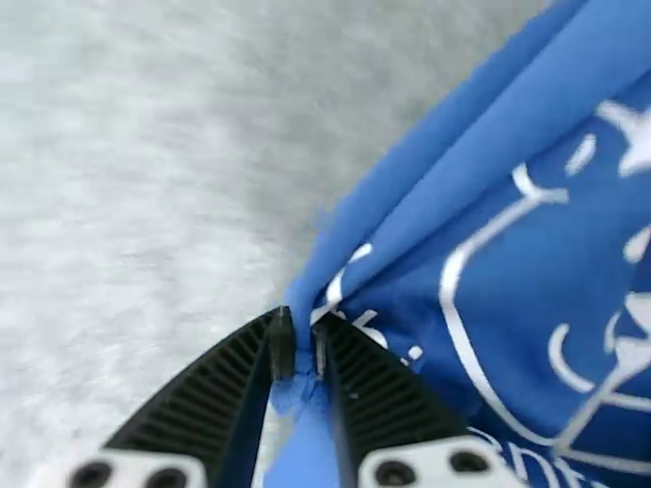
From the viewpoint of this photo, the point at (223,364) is 0.103 meters away.
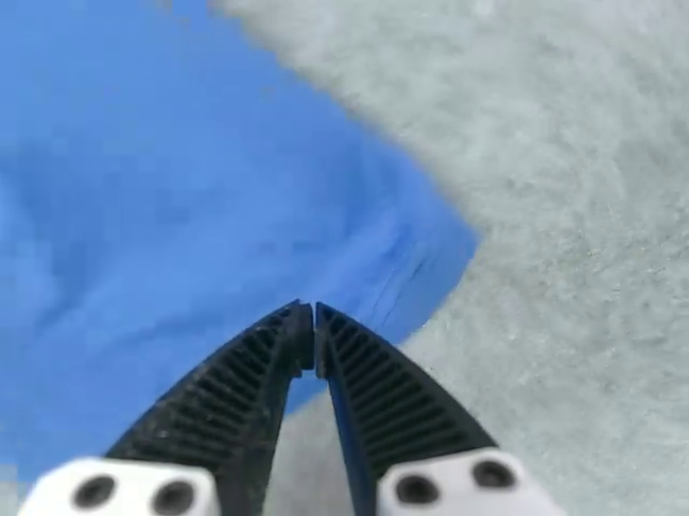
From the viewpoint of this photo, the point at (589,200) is 0.201 meters away.
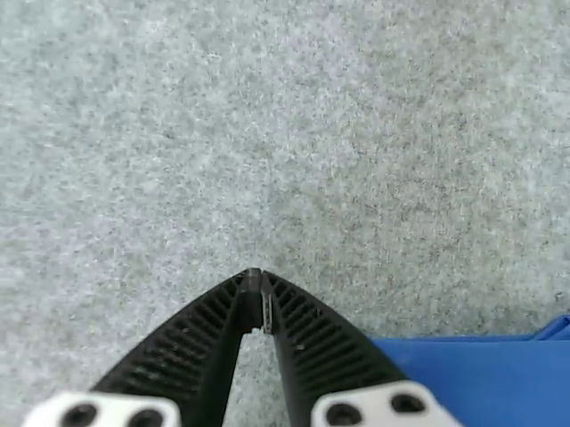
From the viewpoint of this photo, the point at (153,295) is 0.150 meters away.
